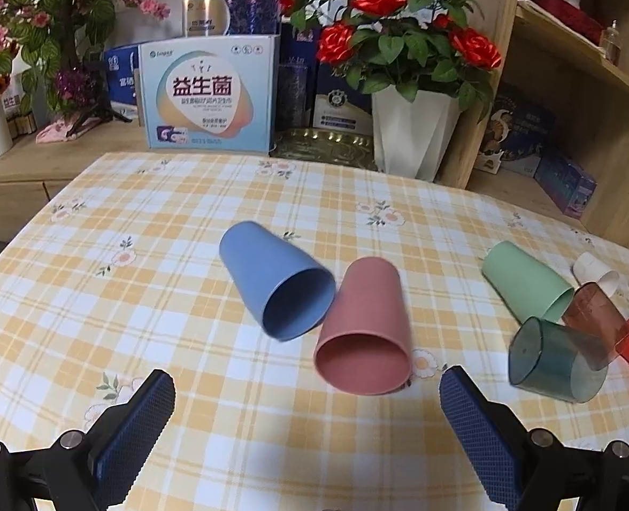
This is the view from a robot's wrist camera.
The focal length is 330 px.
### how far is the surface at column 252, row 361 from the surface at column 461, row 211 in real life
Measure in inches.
roughly 15.8 inches

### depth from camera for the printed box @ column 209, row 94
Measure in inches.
roughly 21.6 inches

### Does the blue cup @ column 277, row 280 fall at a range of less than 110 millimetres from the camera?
no

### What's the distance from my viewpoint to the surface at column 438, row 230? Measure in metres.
roughly 0.433 metres

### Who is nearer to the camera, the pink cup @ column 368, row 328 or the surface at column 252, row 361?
the pink cup @ column 368, row 328

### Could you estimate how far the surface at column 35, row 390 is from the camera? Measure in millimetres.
roughly 188 millimetres

